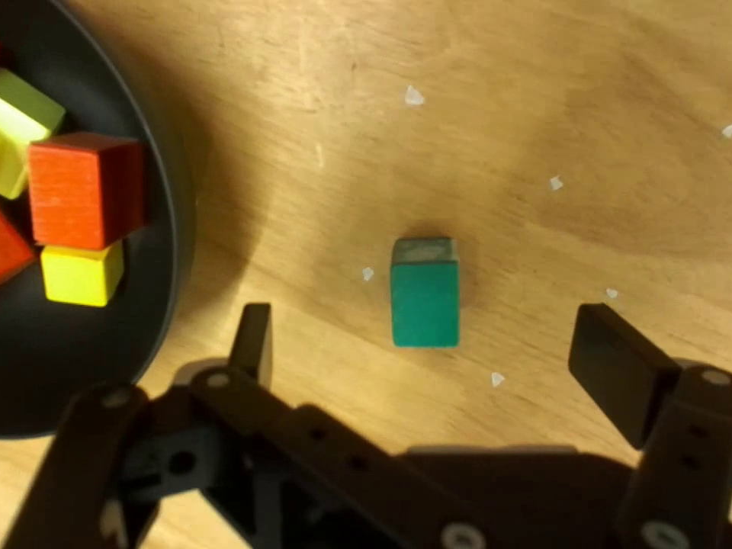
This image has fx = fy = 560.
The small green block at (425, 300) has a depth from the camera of 202 millimetres.
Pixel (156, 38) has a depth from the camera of 213 millimetres.
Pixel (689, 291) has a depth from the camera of 227 millimetres.
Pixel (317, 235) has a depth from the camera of 234 millimetres.
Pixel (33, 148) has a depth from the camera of 187 millimetres.
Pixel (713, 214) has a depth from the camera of 216 millimetres.
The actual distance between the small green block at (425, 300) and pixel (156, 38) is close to 145 millimetres.
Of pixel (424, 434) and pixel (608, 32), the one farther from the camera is pixel (424, 434).
